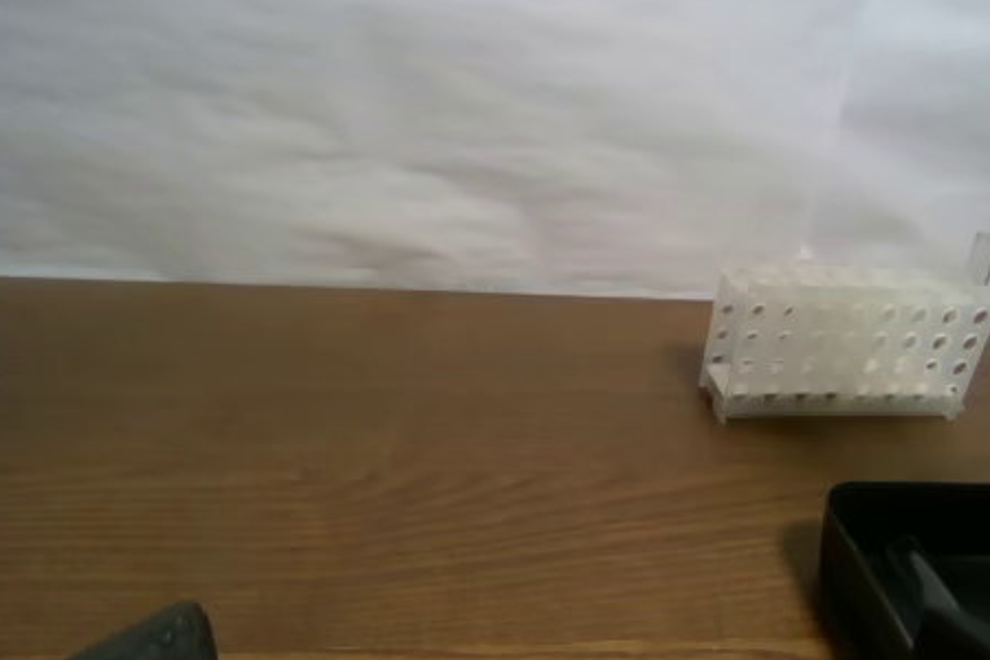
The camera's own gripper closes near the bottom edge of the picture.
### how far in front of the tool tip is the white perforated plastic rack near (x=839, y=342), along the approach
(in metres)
Around 0.361 m to go.

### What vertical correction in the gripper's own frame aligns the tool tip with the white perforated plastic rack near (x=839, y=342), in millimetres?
Shift 106 mm down.

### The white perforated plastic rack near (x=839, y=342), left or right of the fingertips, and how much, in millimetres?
Should be 173 mm right.

